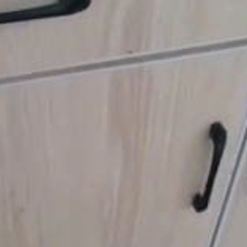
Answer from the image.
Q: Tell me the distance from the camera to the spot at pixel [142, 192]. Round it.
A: 23in
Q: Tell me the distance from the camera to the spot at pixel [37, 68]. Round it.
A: 16in
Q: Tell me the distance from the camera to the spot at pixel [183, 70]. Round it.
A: 18in
